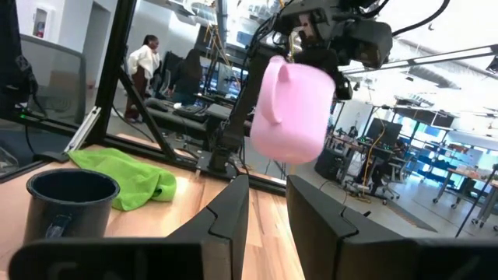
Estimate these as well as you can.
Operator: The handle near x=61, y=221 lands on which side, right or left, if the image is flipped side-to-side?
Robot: right
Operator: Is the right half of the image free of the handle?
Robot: yes
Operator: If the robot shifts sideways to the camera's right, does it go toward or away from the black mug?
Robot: away from
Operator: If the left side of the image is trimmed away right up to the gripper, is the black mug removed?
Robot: yes
